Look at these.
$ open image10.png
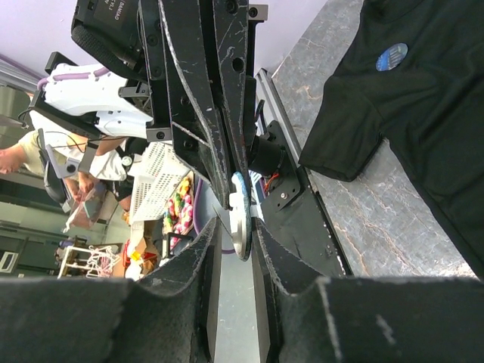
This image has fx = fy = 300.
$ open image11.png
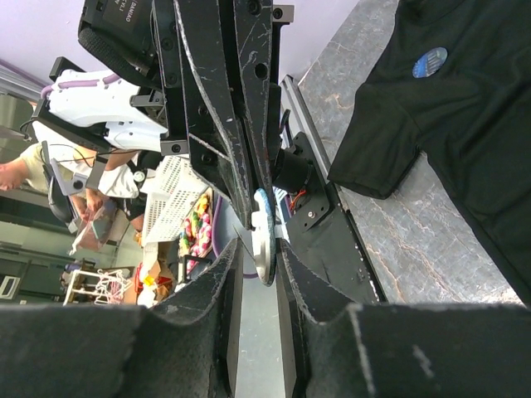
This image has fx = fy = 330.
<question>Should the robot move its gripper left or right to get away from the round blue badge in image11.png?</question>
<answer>left</answer>
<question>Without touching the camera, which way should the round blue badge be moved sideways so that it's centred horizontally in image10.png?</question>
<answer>left</answer>
